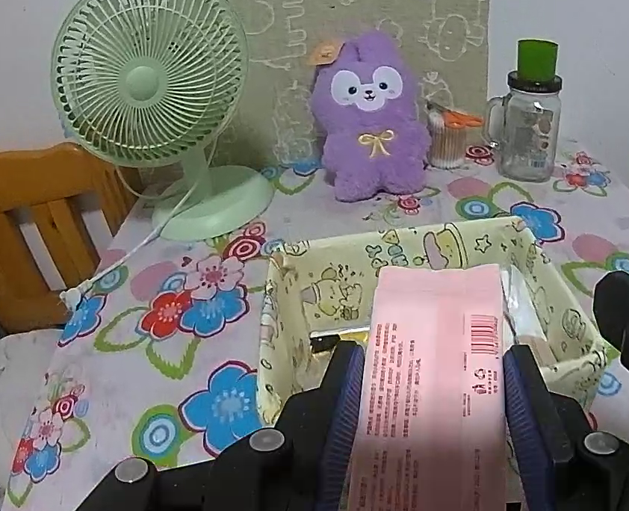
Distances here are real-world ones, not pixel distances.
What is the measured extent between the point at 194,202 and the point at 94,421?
31.9 cm

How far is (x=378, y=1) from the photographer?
0.55 metres

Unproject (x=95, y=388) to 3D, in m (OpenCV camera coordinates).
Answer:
(-0.210, 0.121, 0.381)

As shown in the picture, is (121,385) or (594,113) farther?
(594,113)

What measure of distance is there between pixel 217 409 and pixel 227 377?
1.30 inches

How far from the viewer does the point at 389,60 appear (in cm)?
55.6

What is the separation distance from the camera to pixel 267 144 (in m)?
0.68

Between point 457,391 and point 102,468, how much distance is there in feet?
1.06

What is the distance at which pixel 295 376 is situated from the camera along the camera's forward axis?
0.30 meters

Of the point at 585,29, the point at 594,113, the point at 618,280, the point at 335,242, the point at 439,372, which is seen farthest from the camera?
the point at 594,113

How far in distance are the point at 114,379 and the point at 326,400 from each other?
358mm

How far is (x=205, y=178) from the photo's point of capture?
586 millimetres

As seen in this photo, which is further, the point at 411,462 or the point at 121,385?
the point at 121,385

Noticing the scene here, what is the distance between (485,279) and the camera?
131mm

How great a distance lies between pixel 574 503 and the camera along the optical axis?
0.201ft

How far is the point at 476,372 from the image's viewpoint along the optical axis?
0.366 ft

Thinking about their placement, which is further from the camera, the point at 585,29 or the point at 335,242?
the point at 585,29

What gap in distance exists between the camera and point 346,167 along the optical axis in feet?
1.82

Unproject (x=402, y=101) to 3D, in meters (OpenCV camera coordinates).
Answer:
(0.104, -0.191, 0.543)

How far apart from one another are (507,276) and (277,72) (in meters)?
0.46

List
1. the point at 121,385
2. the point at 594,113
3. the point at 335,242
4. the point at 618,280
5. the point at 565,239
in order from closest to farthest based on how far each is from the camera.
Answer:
the point at 618,280 → the point at 335,242 → the point at 121,385 → the point at 565,239 → the point at 594,113

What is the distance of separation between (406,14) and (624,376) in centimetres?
52.5

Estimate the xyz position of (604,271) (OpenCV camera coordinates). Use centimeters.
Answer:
(28.6, 1.9, 39.2)
